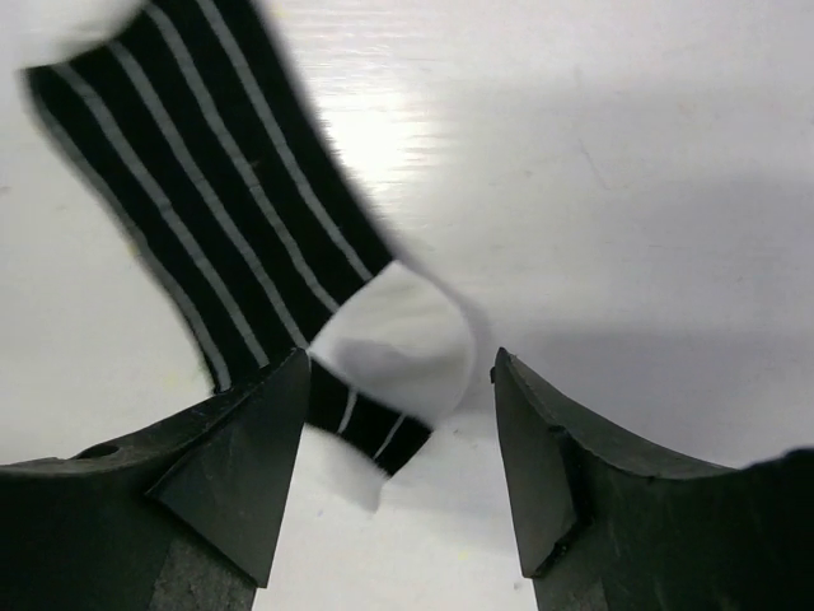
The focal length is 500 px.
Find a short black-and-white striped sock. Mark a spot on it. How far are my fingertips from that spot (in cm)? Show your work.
Where the fingertips would meet: at (399, 365), depth ~ 14.9 cm
Short black-and-white striped sock: at (179, 117), depth ~ 16.8 cm
Ahead = object depth - fingertip depth = 16.8 - 14.9 = 1.9 cm
Right of the fingertips ~ -7.5 cm
Down from the fingertips ~ -8.1 cm
Total distance = sqrt(ahead**2 + right**2 + down**2) = sqrt(1.9**2 + (-7.5)**2 + (-8.1)**2) = 11.2 cm
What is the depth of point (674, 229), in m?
0.148
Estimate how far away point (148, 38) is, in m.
0.165
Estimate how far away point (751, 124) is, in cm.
13.8
